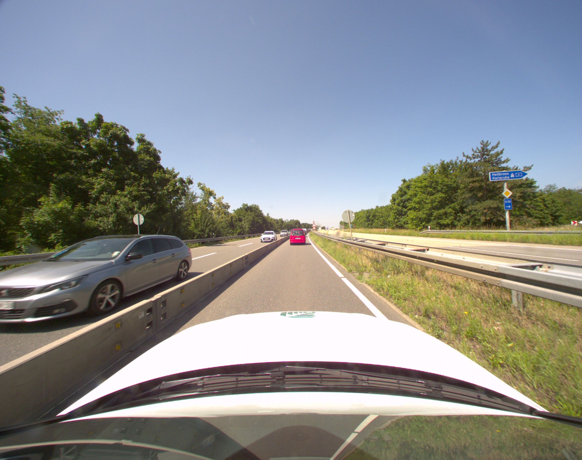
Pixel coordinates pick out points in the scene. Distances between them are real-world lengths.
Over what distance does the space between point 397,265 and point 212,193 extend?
110ft

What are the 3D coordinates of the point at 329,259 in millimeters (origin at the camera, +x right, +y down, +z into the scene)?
(1765, 1554, 11126)

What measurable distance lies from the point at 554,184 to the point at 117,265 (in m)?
117

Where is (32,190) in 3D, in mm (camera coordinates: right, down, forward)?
(-20016, -2856, 16623)

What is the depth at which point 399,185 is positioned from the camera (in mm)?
45403

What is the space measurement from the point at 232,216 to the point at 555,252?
152ft

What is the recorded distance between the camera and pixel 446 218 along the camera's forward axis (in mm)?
30829

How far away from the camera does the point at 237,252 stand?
15196 mm

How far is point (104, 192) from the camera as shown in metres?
17.5

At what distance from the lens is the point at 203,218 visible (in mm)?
32472

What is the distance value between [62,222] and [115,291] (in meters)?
16.1

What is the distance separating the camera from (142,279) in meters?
5.05

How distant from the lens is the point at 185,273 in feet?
22.8

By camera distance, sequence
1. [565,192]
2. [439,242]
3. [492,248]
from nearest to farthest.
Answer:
1. [492,248]
2. [439,242]
3. [565,192]

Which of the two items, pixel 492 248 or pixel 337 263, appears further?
pixel 492 248

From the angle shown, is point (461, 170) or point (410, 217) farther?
point (410, 217)

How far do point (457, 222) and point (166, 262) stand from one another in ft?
115

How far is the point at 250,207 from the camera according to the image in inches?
2341

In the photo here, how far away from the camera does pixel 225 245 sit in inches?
922

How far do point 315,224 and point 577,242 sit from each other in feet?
156

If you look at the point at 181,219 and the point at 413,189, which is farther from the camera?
the point at 413,189

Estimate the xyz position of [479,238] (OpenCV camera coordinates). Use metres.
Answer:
(15.15, 0.78, 17.92)

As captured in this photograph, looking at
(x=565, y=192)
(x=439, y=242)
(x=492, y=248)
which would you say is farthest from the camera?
(x=565, y=192)
